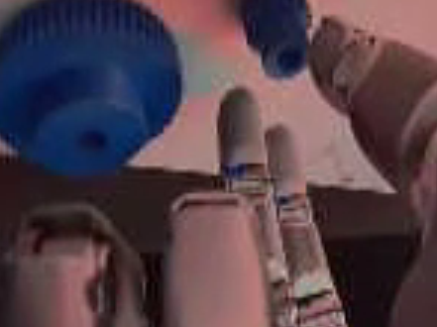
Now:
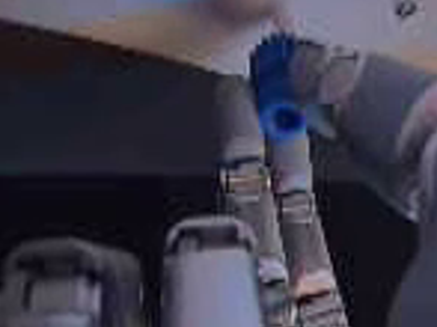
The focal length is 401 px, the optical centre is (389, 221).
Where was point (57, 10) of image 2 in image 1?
[210, 166]
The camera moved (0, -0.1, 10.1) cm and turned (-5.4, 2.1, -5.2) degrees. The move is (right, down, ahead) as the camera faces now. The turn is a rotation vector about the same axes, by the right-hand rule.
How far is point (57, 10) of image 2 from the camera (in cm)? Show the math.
In image 1: (210, 166)
Lens distortion: too large to triangulate
Depth by eye ≈ 8.5 cm
